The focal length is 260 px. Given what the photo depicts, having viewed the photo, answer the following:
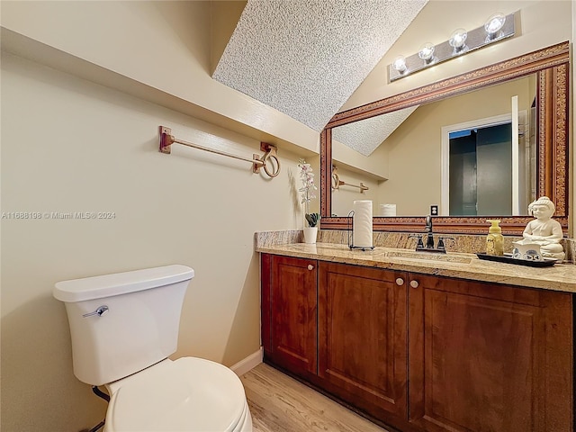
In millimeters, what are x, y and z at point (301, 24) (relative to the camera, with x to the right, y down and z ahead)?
(80, -1101, 1478)

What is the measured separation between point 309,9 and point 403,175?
46.7 inches

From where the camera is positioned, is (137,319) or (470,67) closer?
(137,319)

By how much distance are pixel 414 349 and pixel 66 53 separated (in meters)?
1.85

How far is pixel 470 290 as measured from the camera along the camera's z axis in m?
1.02

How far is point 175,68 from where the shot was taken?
4.19 ft

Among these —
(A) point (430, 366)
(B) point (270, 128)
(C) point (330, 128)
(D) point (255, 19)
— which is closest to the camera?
(A) point (430, 366)

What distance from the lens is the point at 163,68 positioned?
4.03 feet

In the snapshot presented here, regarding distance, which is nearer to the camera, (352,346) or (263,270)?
(352,346)

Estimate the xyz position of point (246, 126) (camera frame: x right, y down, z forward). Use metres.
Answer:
(-0.26, -0.56, 1.61)

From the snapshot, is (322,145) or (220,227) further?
(322,145)

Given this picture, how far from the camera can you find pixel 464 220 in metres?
1.55

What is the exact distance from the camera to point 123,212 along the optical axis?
1.22m

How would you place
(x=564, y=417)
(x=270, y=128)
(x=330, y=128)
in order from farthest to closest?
(x=330, y=128) > (x=270, y=128) > (x=564, y=417)

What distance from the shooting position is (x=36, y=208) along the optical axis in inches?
38.9

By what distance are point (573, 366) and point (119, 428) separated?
4.62ft

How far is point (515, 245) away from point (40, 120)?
2128mm

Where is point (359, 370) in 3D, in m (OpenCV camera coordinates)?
(0.37, 0.81, 1.34)

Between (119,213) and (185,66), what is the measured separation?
815mm

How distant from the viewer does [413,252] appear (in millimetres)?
1626

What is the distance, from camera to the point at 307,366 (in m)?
1.57

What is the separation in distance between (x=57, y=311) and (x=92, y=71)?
995 millimetres

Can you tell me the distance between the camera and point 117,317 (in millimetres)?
982
